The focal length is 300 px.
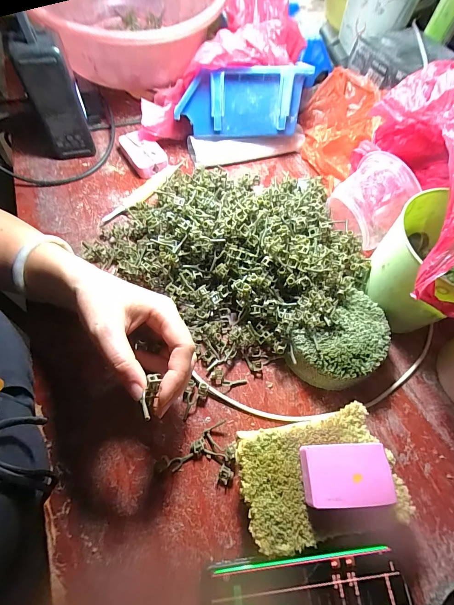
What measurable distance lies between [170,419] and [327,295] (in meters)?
0.20

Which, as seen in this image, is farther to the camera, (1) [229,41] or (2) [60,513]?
(1) [229,41]

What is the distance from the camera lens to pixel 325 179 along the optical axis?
0.46m

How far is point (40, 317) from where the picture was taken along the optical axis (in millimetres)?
331

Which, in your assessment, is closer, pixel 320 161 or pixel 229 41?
pixel 229 41

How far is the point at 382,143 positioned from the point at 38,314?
0.45m

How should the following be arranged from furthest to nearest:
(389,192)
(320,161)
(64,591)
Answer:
(320,161) → (389,192) → (64,591)

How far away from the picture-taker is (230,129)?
0.42 metres

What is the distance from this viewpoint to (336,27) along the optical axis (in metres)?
0.62

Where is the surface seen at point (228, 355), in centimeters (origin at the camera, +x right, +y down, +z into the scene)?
(0.2, 5.8, 31.9)

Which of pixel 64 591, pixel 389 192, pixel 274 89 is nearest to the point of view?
pixel 64 591

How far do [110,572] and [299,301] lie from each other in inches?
11.50

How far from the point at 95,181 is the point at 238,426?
1.222ft

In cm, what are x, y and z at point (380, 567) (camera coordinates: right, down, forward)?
(12.5, 21.5, 23.5)

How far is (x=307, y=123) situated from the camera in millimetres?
507

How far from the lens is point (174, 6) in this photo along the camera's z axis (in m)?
0.47

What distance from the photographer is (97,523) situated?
255 millimetres

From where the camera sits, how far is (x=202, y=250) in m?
0.33

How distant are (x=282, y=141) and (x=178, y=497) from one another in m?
0.48

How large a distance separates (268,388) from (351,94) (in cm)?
51.3

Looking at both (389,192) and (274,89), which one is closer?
(389,192)

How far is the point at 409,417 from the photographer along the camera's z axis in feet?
1.03

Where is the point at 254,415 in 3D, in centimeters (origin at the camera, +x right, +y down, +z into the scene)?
(2.8, 11.6, 30.1)
